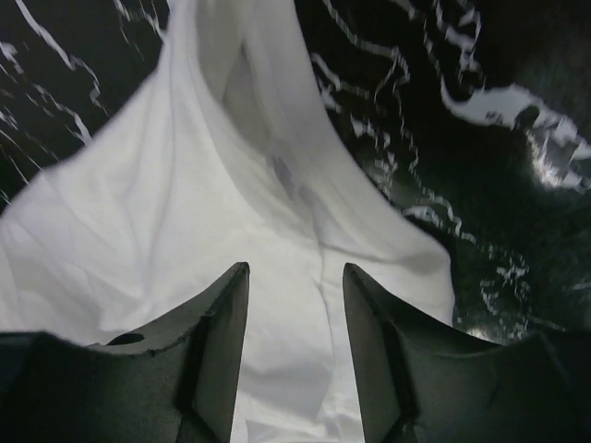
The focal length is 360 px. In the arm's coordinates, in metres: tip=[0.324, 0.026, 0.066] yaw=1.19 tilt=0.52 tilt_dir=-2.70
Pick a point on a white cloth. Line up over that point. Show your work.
White cloth: at (120, 233)
Where the gripper would land: (336, 213)
Error right in the picture: about -0.162 m
Error up in the picture: about -0.044 m
Picture right, in the arm's axes = (cos(yaw), sin(yaw)) = (cos(1.19), sin(1.19)) = (0.372, 0.928)
Picture up, in the arm's axes = (-sin(yaw), cos(yaw)) = (-0.928, 0.372)
Move = error right * picture right + error up * picture up = -0.162 * (0.372, 0.928) + (-0.044) * (-0.928, 0.372) = (-0.019, -0.167) m
Goal = tip + move = (0.324, 0.026) + (-0.019, -0.167) = (0.305, -0.141) m
Length of the move = sqrt((-0.019)^2 + (-0.167)^2) = 0.168 m
Lined up already (within 0.02 m)? 0.168 >= 0.02, so no
